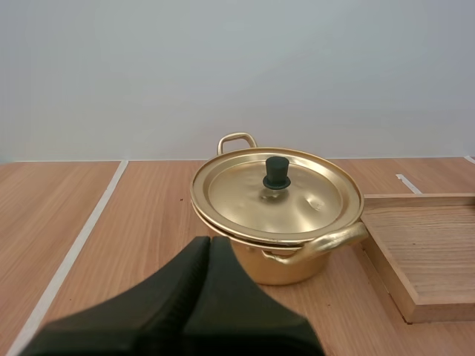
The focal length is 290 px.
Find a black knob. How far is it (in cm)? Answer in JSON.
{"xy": [276, 181], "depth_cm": 28.1}
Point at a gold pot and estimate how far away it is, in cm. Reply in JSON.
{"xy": [284, 220], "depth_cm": 24.8}
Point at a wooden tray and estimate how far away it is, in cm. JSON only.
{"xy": [419, 248], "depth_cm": 31.1}
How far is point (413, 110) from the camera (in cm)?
47.6
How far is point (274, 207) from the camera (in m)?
0.26
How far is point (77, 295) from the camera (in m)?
0.26
